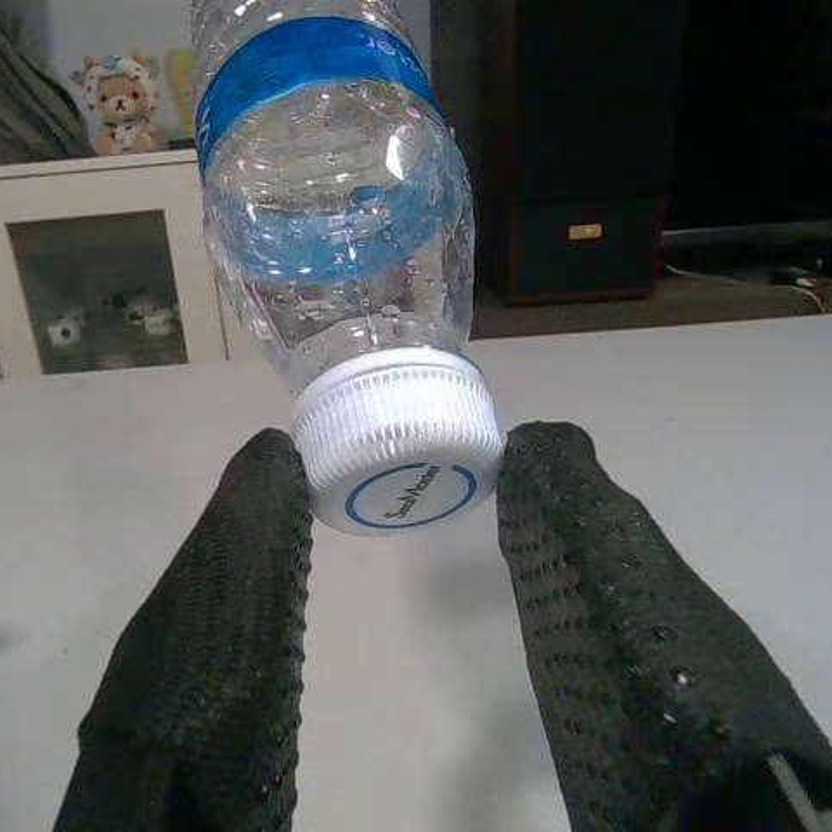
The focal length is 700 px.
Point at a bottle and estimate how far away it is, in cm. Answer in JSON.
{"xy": [338, 229], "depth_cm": 11.7}
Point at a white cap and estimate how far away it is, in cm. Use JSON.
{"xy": [397, 432], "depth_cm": 9.1}
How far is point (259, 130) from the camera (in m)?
0.125
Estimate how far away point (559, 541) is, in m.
0.074
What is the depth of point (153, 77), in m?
1.112
